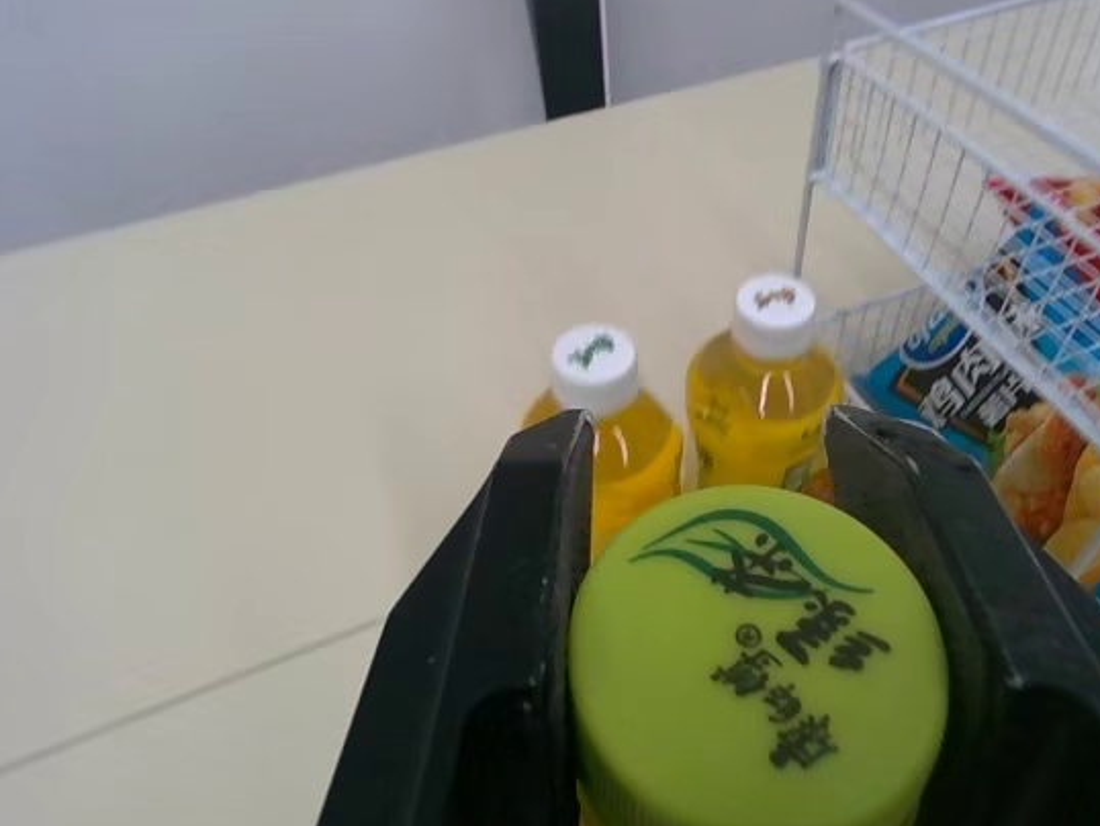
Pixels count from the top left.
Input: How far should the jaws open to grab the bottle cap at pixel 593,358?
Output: approximately 2.7 centimeters
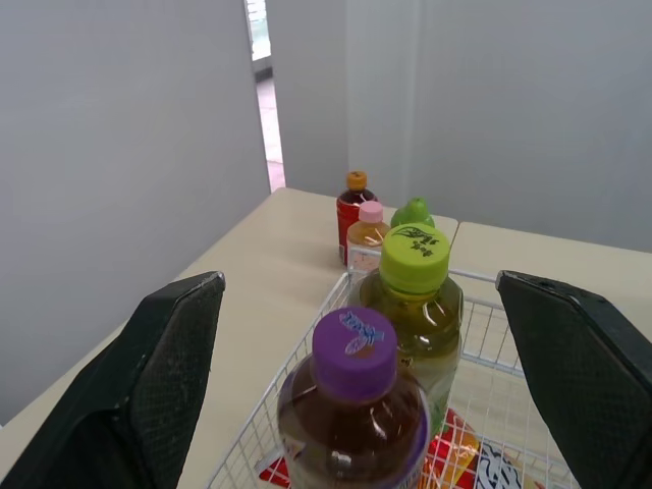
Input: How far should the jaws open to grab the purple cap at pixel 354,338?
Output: approximately 2.9 centimeters
